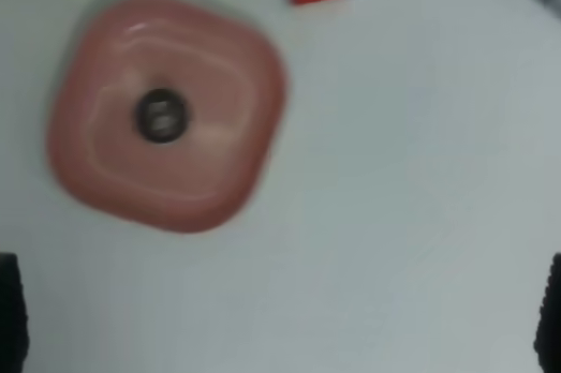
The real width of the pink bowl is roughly 132 mm.
